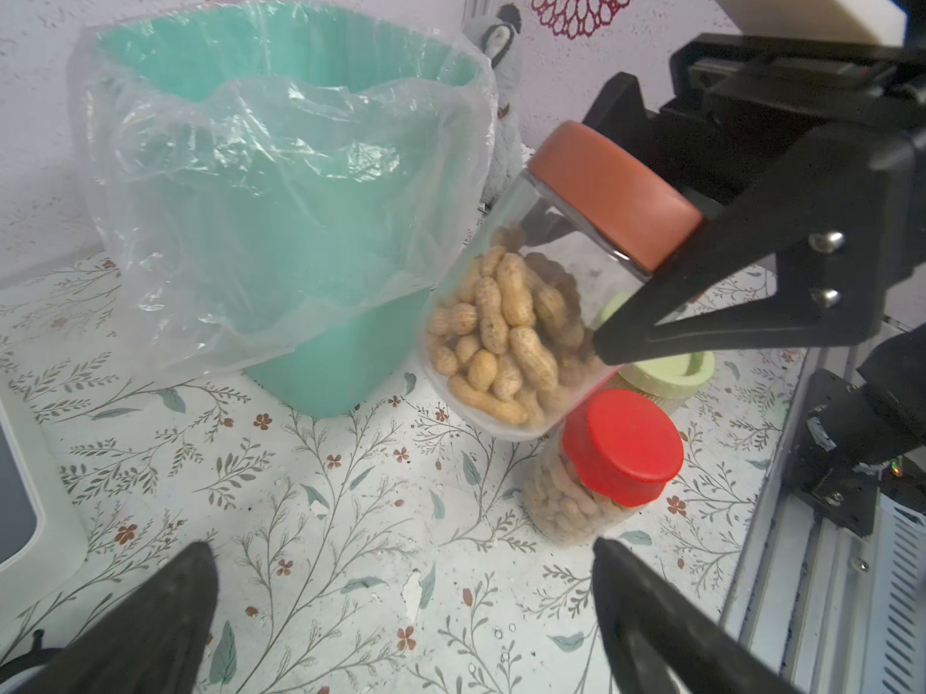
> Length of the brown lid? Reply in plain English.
At full length, the brown lid measures close to 5.9cm.
